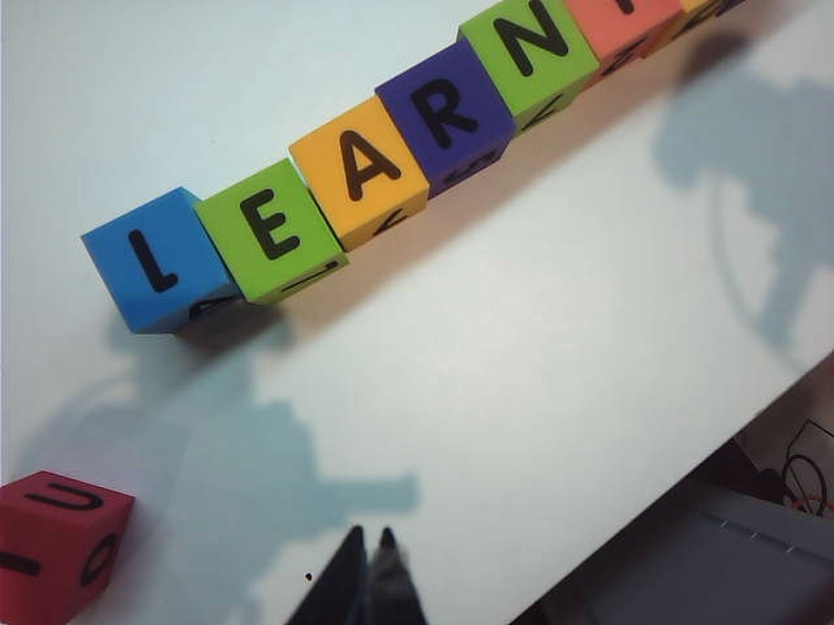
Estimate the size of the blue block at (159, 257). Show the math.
Actual size ≈ 5.6 cm
Endpoints: (135, 210), (191, 319)
Size in pixels = sqrt((191 - 135)^2 + (319 - 210)^2) = 123 px
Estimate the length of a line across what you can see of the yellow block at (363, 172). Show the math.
Actual size ≈ 4.9 cm
Endpoints: (316, 199), (407, 147)
Size in pixels = sqrt((407 - 316)^2 + (199 - 147)^2) = 105 px
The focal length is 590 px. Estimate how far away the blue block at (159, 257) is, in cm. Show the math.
Depth = focal length * actual size / size in pixels = 590 * 5.6 / 123 = 26.9 cm
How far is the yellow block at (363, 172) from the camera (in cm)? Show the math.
Depth = focal length * actual size / size in pixels = 590 * 4.9 / 105 = 27.5 cm
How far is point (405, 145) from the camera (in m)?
0.277
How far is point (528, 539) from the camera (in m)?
0.326
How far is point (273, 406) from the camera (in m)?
0.320
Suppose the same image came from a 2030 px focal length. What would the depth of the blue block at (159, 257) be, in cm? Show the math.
Depth = focal length * actual size / size in pixels = 2030 * 5.6 / 123 = 92.4 cm
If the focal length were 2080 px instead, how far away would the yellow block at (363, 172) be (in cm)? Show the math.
Depth = focal length * actual size / size in pixels = 2080 * 4.9 / 105 = 97.1 cm
